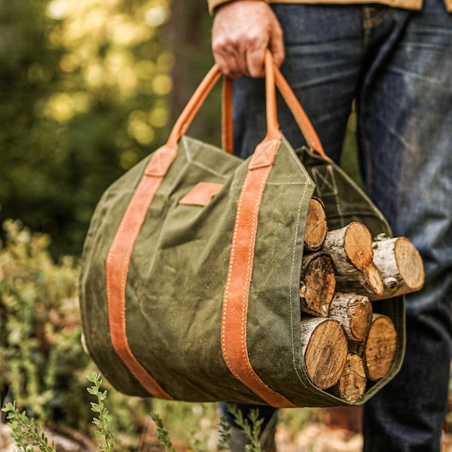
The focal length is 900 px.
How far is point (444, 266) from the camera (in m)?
1.360
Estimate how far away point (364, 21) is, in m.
1.371
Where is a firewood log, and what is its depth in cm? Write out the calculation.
Location: (353, 258)
Opposite edges: (341, 228), (371, 292)
Size in the image = √((371 - 341)² + (292 - 228)²) = 71 px
Physical size ≈ 9.5 cm
Depth = focal length · physical size / size in the image = 900 · 9.5 / 71 = 120.4 cm
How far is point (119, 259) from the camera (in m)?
1.327
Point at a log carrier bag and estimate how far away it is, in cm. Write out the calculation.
Location: (215, 265)
Opposite edges: (157, 395), (290, 90)
Size in the image = √((290 - 157)² + (395 - 90)²) = 333 px
Physical size ≈ 46.0 cm
Depth = focal length · physical size / size in the image = 900 · 46.0 / 333 = 124.3 cm
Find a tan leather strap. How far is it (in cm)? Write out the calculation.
Location: (245, 258)
Opposite edges: (242, 381), (266, 59)
Size in the image = √((266 - 242)² + (381 - 59)²) = 323 px
Physical size ≈ 42.4 cm
Depth = focal length · physical size / size in the image = 900 · 42.4 / 323 = 118.1 cm
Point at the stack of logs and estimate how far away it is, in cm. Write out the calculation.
Location: (349, 302)
Opposite edges: (345, 400), (357, 222)
Size in the image = √((357 - 345)² + (400 - 222)²) = 178 px
Physical size ≈ 23.9 cm
Depth = focal length · physical size / size in the image = 900 · 23.9 / 178 = 120.8 cm
